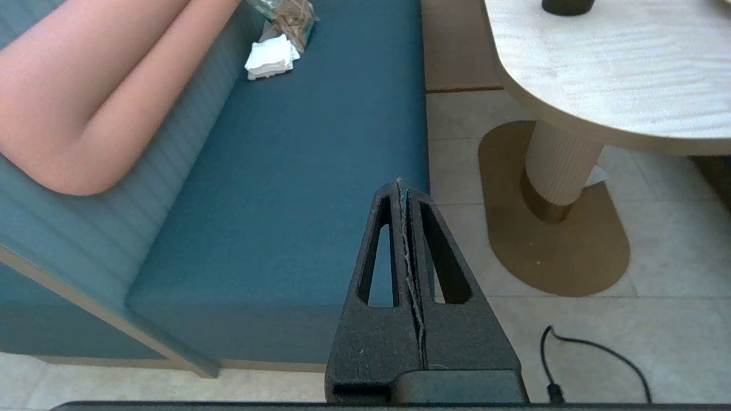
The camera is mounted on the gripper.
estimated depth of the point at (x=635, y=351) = 90.9 cm
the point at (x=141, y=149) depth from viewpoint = 65.3 cm
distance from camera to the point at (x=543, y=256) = 107.5 cm
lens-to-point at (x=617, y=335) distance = 93.7 cm
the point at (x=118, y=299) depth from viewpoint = 64.0 cm
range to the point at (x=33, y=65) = 48.4 cm
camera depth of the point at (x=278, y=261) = 62.8 cm
